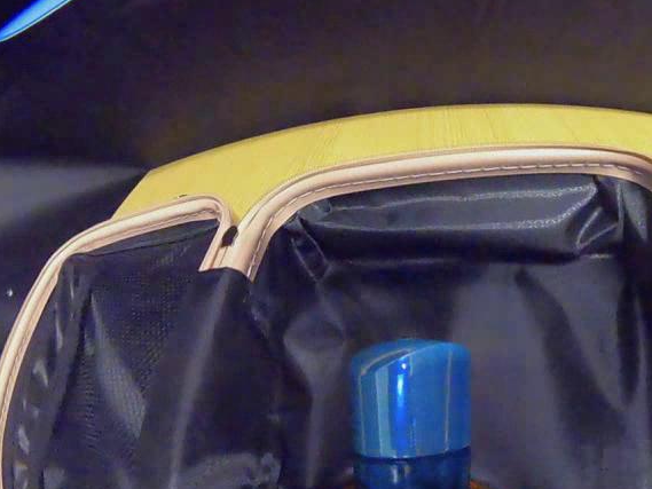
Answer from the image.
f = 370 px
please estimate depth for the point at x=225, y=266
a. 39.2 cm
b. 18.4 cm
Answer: b
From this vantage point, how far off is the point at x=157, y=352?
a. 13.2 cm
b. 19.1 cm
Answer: b
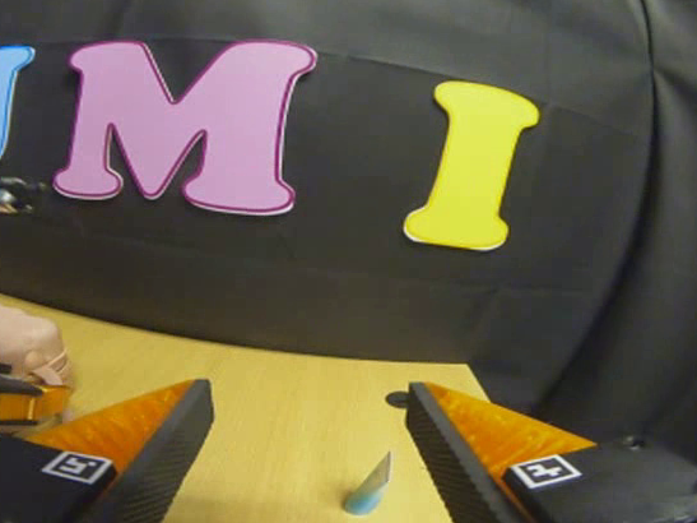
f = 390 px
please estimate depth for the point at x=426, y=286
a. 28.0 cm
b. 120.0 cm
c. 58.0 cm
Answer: c
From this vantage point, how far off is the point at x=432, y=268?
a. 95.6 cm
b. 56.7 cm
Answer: b
